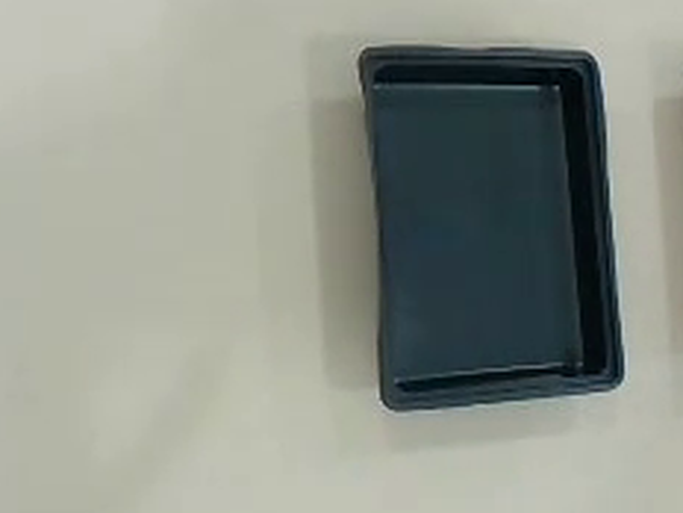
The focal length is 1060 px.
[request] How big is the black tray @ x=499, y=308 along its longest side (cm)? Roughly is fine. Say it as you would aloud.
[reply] Nineteen centimetres
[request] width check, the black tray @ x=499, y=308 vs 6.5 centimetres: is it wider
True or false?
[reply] True
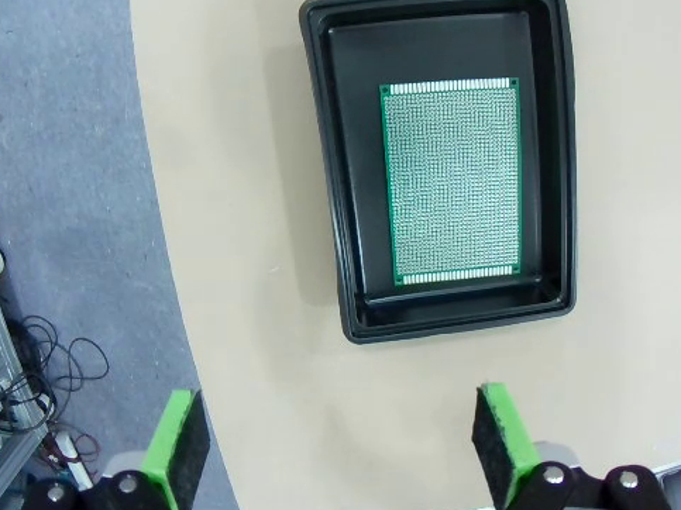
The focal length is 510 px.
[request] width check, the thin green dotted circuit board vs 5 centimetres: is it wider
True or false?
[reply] True
